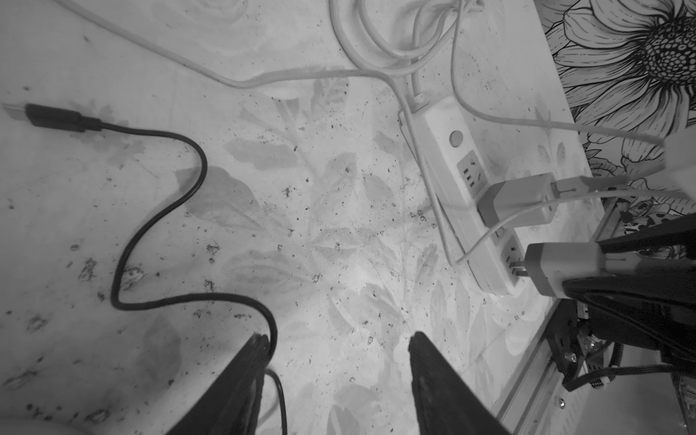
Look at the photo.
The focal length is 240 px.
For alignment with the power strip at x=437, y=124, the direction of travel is right.
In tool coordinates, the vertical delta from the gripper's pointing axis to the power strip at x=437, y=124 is 0.05 meters up.
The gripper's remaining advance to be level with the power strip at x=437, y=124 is 0.15 meters.
